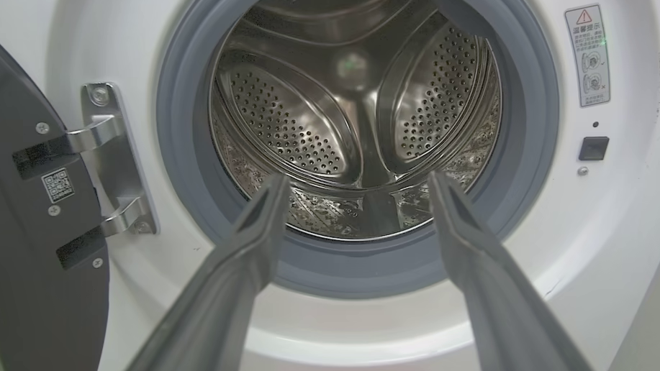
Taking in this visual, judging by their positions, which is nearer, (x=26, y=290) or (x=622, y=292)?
(x=26, y=290)

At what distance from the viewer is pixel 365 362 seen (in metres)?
0.409

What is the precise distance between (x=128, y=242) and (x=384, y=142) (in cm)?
47.7

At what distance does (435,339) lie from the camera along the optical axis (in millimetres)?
400

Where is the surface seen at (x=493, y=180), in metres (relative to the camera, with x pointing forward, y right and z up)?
(0.346, 0.165, 0.005)

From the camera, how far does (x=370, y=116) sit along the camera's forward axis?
67.5cm

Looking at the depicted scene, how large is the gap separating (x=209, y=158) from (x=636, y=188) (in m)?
0.394

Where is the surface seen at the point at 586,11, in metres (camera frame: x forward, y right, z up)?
(0.235, 0.191, 0.130)

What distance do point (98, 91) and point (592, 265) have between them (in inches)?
18.35

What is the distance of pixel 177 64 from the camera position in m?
0.278

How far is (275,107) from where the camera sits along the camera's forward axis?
69.5 centimetres

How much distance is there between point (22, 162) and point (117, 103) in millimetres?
78

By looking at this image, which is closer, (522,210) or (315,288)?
(522,210)

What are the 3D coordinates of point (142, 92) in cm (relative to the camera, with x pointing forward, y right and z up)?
(29.2, -14.9, 7.4)

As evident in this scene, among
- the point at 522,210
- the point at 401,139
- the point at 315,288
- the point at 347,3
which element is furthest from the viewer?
the point at 401,139

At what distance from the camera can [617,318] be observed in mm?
363

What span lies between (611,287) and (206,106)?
43.6 cm

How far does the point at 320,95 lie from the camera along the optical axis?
65.9 centimetres

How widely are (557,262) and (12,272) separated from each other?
0.447 metres

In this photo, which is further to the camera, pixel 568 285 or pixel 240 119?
pixel 240 119

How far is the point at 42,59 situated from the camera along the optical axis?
0.867 ft

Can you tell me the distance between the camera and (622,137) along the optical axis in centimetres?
27.8

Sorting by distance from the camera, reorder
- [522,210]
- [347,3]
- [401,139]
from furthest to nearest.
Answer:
[401,139]
[347,3]
[522,210]
